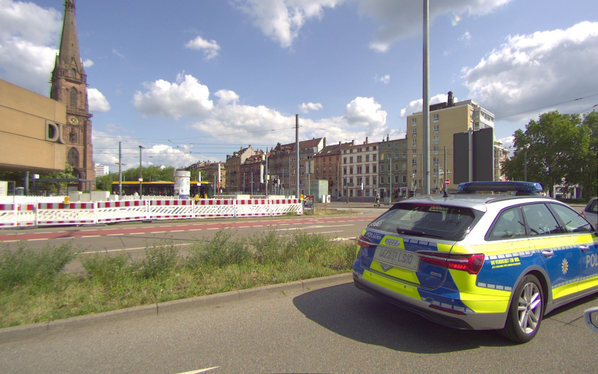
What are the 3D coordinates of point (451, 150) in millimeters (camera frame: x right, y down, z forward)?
(4876, -1205, 9931)

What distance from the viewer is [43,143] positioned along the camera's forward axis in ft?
67.8

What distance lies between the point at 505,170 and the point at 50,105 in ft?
270

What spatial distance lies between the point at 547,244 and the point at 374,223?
192 cm

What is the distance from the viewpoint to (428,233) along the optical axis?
3423 mm

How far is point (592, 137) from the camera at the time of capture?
64816 mm

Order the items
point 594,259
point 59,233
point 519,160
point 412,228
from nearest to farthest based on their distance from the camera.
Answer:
point 412,228
point 594,259
point 59,233
point 519,160

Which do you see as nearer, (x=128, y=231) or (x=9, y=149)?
(x=128, y=231)

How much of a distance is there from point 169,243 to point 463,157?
9292 mm

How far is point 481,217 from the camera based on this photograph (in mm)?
3112

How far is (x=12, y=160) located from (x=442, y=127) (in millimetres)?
80979

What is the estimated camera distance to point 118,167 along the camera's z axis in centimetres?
3483

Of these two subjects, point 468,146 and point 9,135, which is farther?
point 9,135

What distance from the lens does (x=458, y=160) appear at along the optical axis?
975 centimetres

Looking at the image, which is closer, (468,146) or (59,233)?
(468,146)

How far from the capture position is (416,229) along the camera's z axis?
354 centimetres

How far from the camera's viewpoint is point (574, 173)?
67.6m

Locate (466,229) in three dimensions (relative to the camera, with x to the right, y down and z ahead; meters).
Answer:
(1.63, 0.38, 3.01)

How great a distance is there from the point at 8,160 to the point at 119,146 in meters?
17.3

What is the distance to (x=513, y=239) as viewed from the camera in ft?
10.4

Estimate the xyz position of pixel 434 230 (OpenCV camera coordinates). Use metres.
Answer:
(1.50, 0.45, 3.47)

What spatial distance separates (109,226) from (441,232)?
13.1 m

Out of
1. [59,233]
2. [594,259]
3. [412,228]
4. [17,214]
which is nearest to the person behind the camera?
[412,228]
